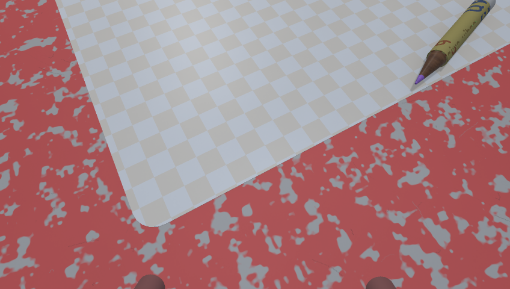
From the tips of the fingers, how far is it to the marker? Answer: 7.0 inches
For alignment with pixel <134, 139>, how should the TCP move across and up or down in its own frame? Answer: Left 2.7 inches, up 1.4 inches
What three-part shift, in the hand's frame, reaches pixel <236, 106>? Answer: Left 0.6 inches, up 2.1 inches, forward 3.3 inches
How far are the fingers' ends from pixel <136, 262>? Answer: 2.6 inches
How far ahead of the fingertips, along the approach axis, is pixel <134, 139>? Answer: 2.8 inches
